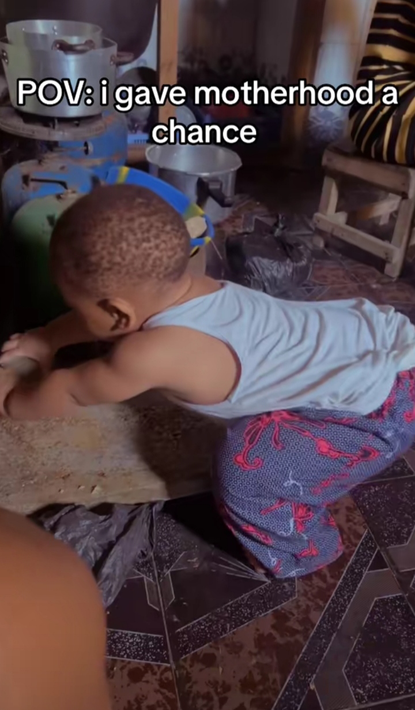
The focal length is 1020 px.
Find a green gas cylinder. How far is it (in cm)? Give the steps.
Pixel: (37, 258)
Edge pixels: (34, 327), (41, 197)
Span in pixels = sqrt((41 - 34)^2 + (327 - 197)^2) = 130 px
Real span: about 28.4 cm
Distance = focal length * real span / span in pixels = 1020 * 28.4 / 130 = 222.8 cm
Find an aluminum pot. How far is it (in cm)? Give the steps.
Pixel: (52, 33)
Edge pixels: (6, 33), (102, 34)
Span in pixels = sqrt((102 - 6)^2 + (34 - 33)^2) = 96 px
Real span: about 25.7 cm
Distance = focal length * real span / span in pixels = 1020 * 25.7 / 96 = 273.1 cm
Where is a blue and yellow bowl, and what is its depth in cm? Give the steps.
Pixel: (165, 194)
Edge pixels: (112, 167), (214, 234)
Span in pixels = sqrt((214 - 112)^2 + (234 - 167)^2) = 122 px
Real span: about 28.4 cm
Distance = focal length * real span / span in pixels = 1020 * 28.4 / 122 = 237.4 cm
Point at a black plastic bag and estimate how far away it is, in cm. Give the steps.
Pixel: (105, 538)
Edge pixels: (33, 515), (149, 554)
Span in pixels = sqrt((149 - 33)^2 + (554 - 515)^2) = 122 px
Real span: about 23.7 cm
Distance = focal length * real span / span in pixels = 1020 * 23.7 / 122 = 198.1 cm
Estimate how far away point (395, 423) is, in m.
1.89
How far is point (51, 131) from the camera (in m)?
2.54
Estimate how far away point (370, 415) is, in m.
1.88
